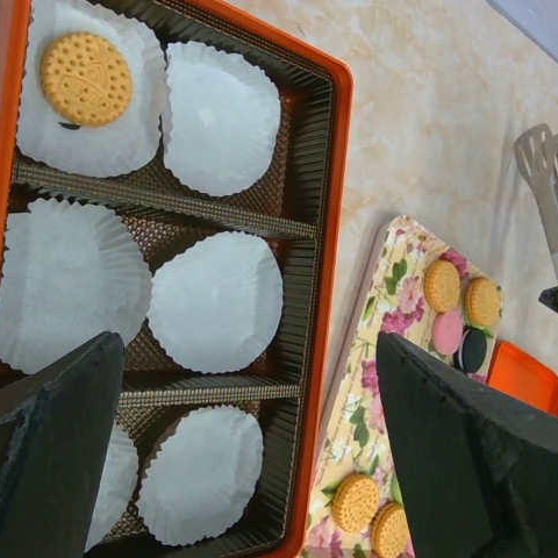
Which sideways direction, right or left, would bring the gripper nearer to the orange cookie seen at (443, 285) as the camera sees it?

Right

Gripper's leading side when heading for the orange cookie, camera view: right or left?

Right

